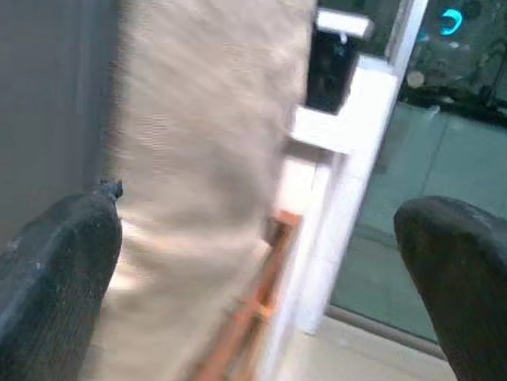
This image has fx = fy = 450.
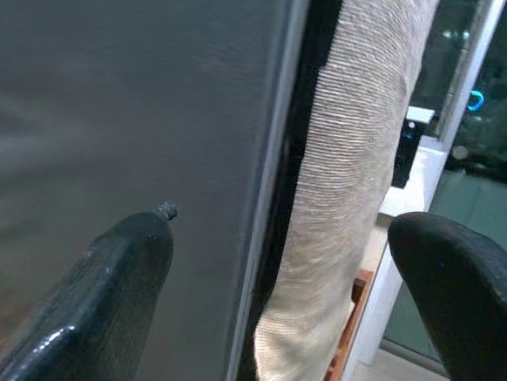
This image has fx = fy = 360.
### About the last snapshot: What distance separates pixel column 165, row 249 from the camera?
3.7 inches or so.

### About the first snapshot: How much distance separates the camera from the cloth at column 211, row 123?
9.3 inches.

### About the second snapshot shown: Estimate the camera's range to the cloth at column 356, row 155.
Close to 6.5 inches.

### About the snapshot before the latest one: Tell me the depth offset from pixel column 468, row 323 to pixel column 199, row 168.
I'd say 6.4 inches.

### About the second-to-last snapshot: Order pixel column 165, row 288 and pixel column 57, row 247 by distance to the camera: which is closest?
I'd say pixel column 57, row 247.

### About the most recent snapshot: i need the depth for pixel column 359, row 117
That's 6.2 inches.

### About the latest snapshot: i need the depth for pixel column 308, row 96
That's 5.6 inches.

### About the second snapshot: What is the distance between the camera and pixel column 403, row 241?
Roughly 3.7 inches.

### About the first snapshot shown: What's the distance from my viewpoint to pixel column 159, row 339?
Approximately 10.6 inches.

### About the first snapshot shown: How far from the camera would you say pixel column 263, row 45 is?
I'd estimate 10.6 inches.

